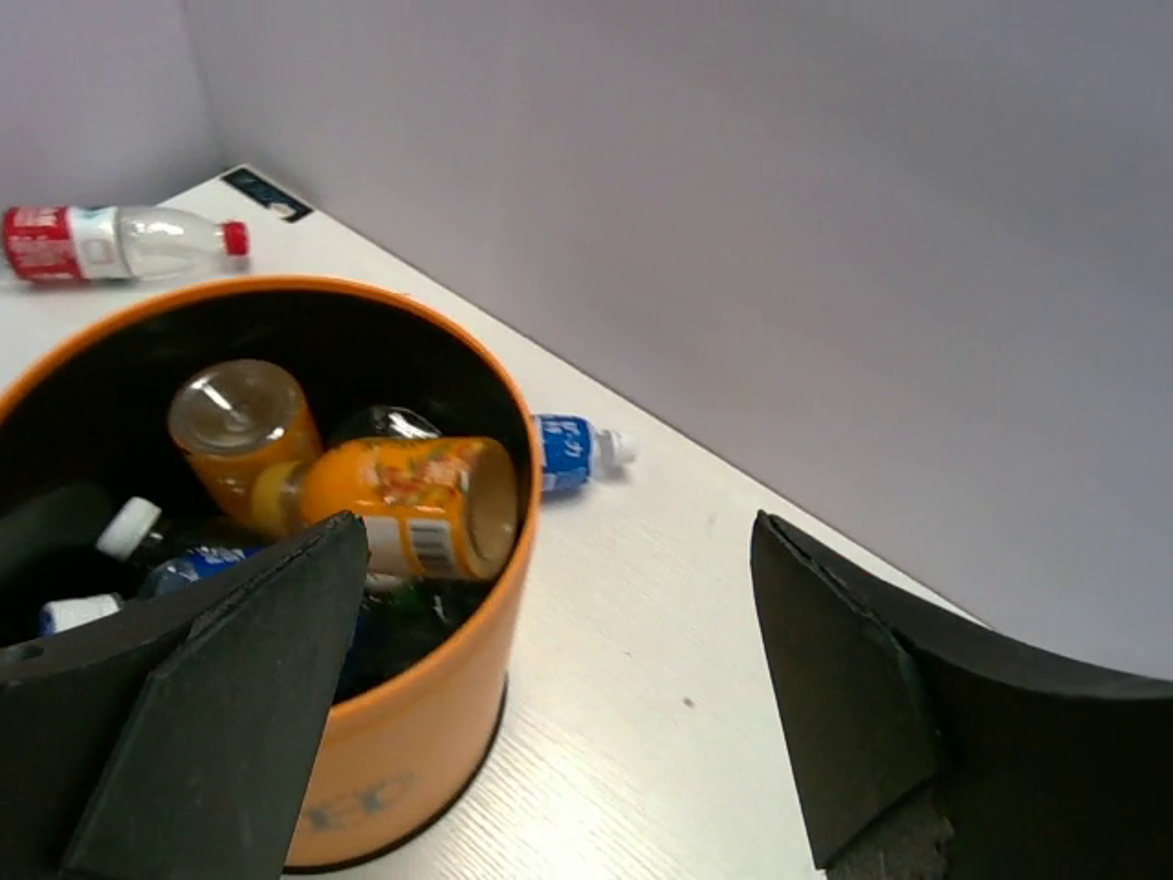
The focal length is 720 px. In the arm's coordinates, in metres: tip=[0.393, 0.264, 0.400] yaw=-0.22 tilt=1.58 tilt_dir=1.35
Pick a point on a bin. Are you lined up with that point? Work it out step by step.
Bin: pixel (400, 750)
Spot straight below the gripper: (469, 869)
Error right in the picture ~ -0.039 m
Error up in the picture ~ 0.012 m
Picture right, in the arm's axes = (cos(yaw), sin(yaw)) = (cos(-0.22), sin(-0.22)) = (0.976, -0.218)
Picture up, in the arm's axes = (-sin(yaw), cos(yaw)) = (0.218, 0.976)
Move = error right * picture right + error up * picture up = -0.039 * (0.976, -0.218) + 0.012 * (0.218, 0.976) = (-0.035, 0.020) m
Target = tip + move = (0.393, 0.264) + (-0.035, 0.020) = (0.358, 0.284) m
Length of the move = sqrt((-0.035)**2 + 0.020**2) = 0.040 m
Lined up (within 0.02 m)? 0.040 >= 0.02, so no
